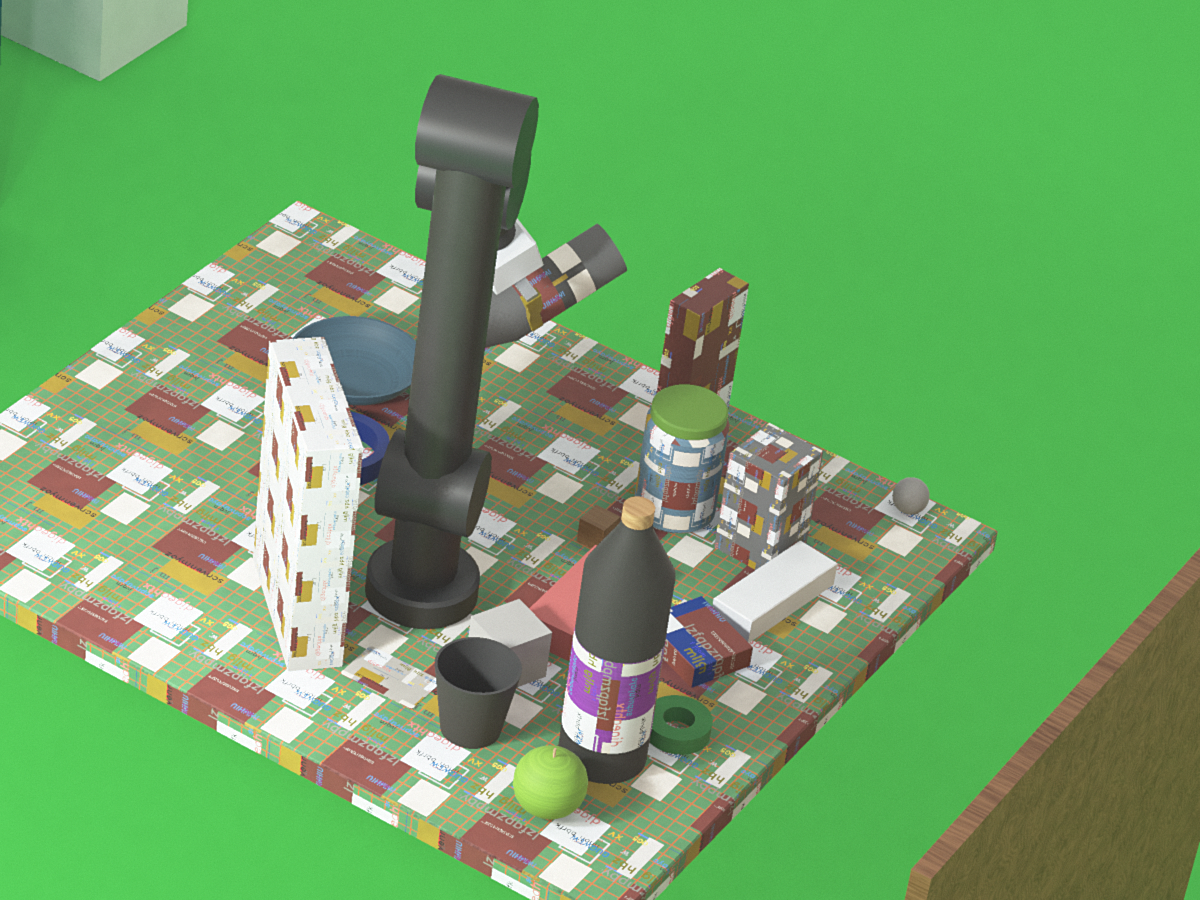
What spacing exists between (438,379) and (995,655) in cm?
173.9

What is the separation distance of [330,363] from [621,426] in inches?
20.65

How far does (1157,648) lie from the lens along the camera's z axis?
389.1 cm

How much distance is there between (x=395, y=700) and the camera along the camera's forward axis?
4017mm

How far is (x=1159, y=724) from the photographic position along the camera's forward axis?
402.7 centimetres

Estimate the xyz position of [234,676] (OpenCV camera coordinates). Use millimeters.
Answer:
(-361, 224, 4020)

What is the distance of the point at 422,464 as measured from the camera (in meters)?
4.01

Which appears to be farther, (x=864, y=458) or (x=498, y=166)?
(x=864, y=458)

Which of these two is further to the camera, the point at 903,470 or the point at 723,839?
the point at 903,470

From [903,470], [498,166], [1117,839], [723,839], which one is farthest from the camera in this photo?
[903,470]

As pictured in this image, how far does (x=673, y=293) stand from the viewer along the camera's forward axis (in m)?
6.10

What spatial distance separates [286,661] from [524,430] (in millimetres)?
479

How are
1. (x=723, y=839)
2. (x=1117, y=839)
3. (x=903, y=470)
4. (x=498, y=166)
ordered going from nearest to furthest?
(x=498, y=166), (x=1117, y=839), (x=723, y=839), (x=903, y=470)

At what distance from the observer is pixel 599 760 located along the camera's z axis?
3937 millimetres

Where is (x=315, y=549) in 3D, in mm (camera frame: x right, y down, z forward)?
(-276, 96, 3944)

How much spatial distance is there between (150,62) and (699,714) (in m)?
2.69

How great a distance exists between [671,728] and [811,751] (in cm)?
133.1

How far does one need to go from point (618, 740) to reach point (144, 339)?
83.4 cm

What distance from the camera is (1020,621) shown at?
18.283ft

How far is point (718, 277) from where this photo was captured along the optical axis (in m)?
4.34

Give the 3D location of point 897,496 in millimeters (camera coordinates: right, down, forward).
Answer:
(317, 49, 4328)

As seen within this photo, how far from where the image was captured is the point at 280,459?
13.092 ft
